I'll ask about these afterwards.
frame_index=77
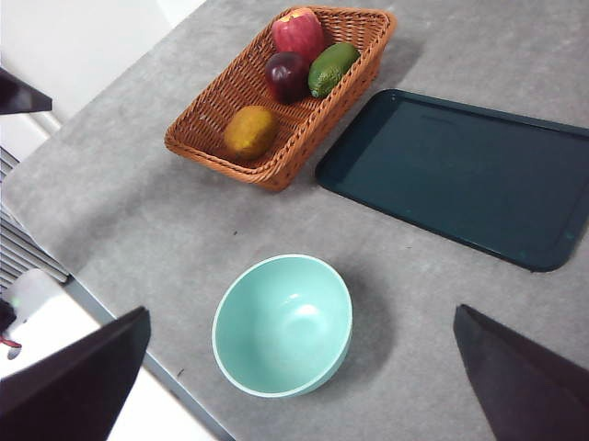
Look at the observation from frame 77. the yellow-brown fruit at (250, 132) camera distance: 0.49 meters
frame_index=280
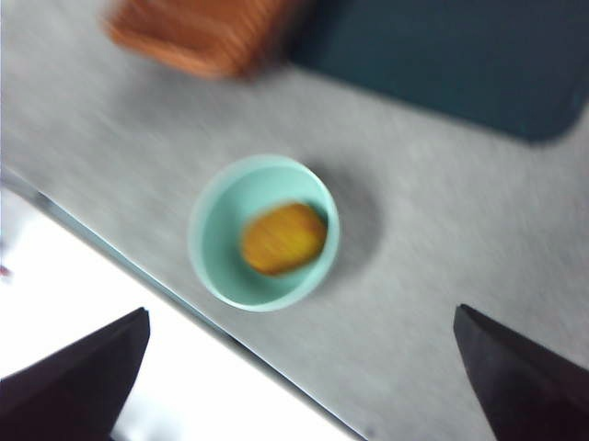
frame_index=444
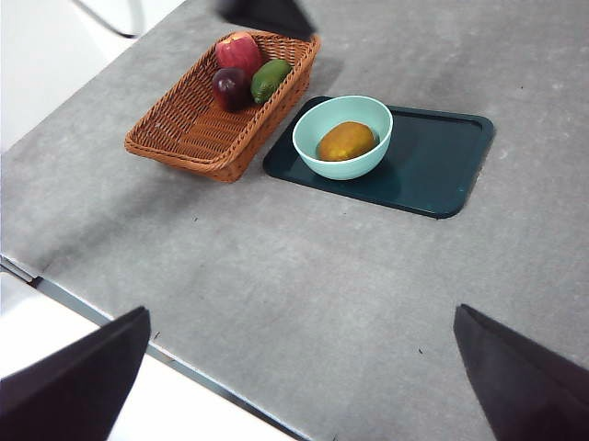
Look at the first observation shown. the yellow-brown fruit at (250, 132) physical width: 0.06 meters
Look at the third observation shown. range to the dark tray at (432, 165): 0.50 meters
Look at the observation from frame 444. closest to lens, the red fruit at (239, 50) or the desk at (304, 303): the desk
